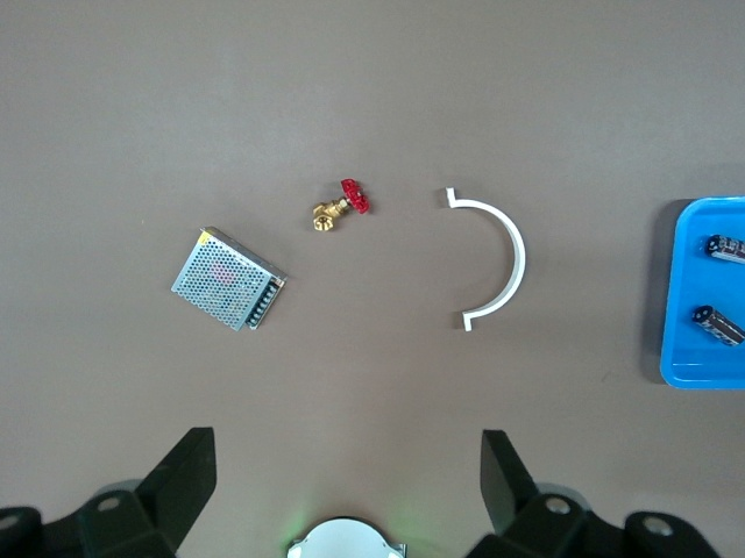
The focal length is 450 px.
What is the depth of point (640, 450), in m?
0.680
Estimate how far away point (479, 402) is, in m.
0.675
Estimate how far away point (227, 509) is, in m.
0.734
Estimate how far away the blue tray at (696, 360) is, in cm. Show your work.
Actual size ≈ 26.3 cm
Opposite edges: (702, 199), (702, 388)
Size in the image = 388 - 199 = 189 px
Distance from the camera = focal length × actual size / size in the image = 450 × 26.3 / 189 = 62.6 cm
